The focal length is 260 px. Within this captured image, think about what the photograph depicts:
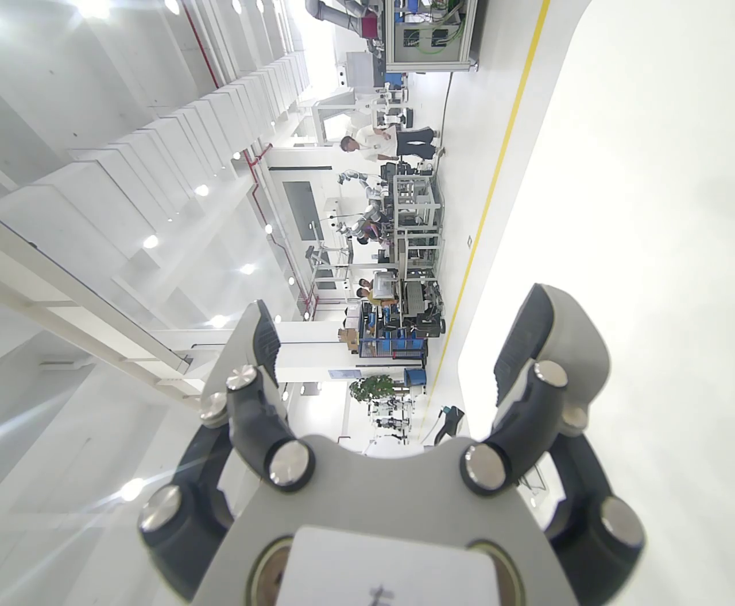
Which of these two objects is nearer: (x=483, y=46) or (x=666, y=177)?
(x=666, y=177)

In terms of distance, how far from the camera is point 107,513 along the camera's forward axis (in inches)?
143.81

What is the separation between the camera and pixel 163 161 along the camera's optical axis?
332.5 centimetres

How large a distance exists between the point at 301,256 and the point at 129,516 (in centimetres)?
571.7

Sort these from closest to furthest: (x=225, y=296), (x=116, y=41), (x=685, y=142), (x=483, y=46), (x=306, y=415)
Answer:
1. (x=685, y=142)
2. (x=483, y=46)
3. (x=116, y=41)
4. (x=225, y=296)
5. (x=306, y=415)

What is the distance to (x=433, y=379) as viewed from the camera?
519.0 centimetres

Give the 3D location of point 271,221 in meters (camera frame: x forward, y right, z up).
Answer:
(6.499, -3.005, 1.592)

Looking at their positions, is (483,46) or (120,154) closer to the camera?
(483,46)

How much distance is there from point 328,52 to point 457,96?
461.9cm

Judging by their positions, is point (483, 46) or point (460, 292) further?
point (460, 292)

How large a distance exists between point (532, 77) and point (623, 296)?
2.06 m

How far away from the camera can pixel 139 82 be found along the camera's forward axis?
3715 millimetres

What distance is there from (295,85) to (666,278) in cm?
738.0

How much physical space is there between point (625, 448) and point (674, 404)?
0.286 feet

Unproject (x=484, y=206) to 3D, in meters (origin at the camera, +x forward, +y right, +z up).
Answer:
(2.486, 0.929, 0.749)

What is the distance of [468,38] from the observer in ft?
7.96

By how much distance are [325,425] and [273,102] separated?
7.76 metres

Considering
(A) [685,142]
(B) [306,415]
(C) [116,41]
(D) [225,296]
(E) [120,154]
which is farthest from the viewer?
(B) [306,415]

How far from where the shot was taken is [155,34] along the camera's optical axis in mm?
3800

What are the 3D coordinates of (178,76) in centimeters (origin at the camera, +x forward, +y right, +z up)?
(419.1, -346.8, 340.8)

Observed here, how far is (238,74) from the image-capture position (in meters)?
4.90

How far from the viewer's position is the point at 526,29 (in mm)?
1698

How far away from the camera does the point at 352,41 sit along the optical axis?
5.62 meters
